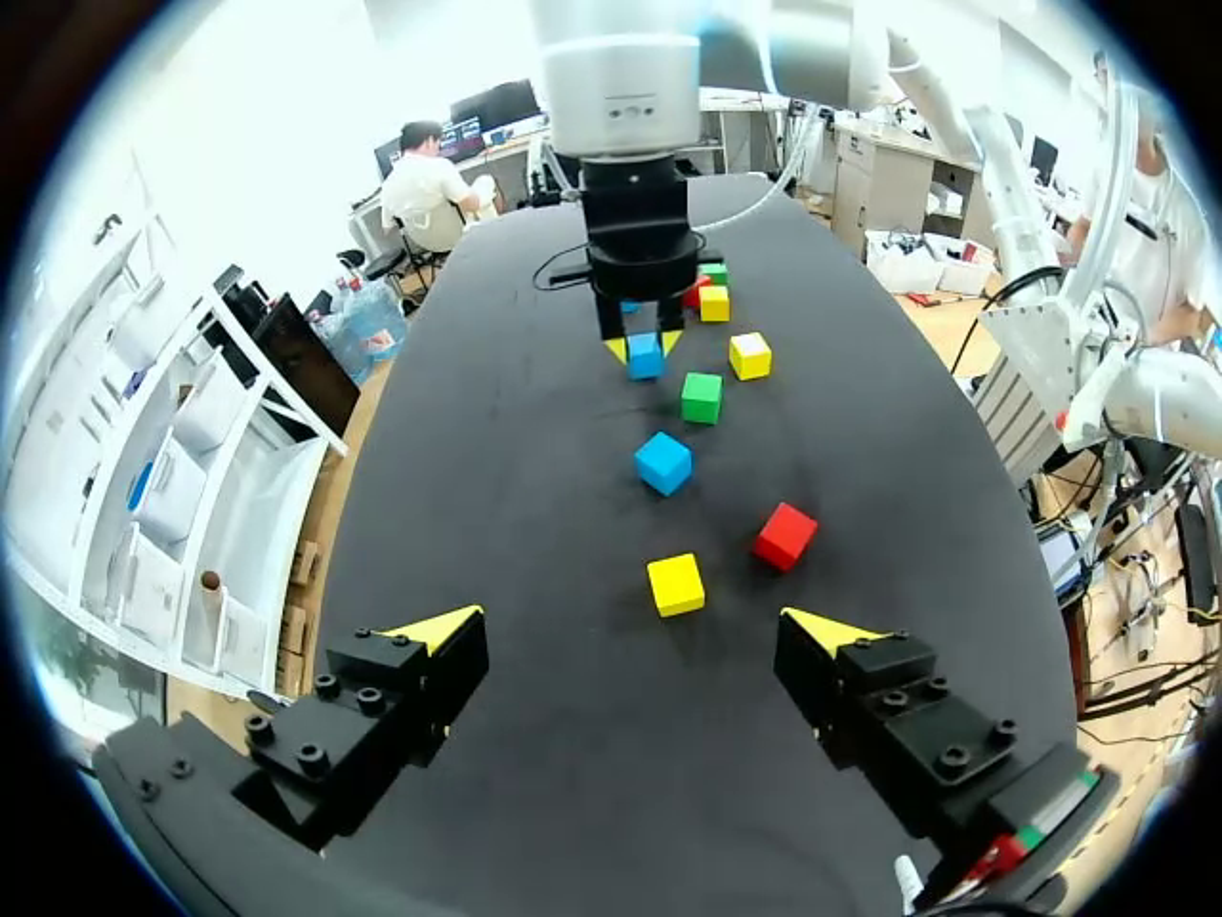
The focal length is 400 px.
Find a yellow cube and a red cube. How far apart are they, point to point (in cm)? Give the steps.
Yellow cube: pixel (676, 583), depth ≈ 24.2 cm
Red cube: pixel (783, 537), depth ≈ 24.6 cm
Gap across the image ≈ 7.6 cm
Depth gap = 24.6 - 24.2 = 0.4 cm
Straight-line distance = √(gap across the image² + depth gap²) = √(7.6² + 0.4²) = 7.6 cm
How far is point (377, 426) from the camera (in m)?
0.420
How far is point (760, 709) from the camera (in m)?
0.213
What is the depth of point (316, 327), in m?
1.497
